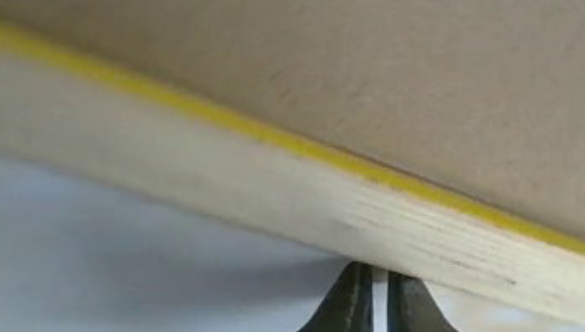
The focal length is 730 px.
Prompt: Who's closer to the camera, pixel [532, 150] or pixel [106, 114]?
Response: pixel [106, 114]

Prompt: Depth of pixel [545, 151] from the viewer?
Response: approx. 14.7 cm

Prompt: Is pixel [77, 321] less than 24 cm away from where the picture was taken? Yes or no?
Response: yes

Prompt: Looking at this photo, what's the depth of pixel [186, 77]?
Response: approx. 12.7 cm

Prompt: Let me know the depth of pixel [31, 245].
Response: approx. 13.5 cm

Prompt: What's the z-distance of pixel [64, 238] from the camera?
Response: approx. 13.6 cm

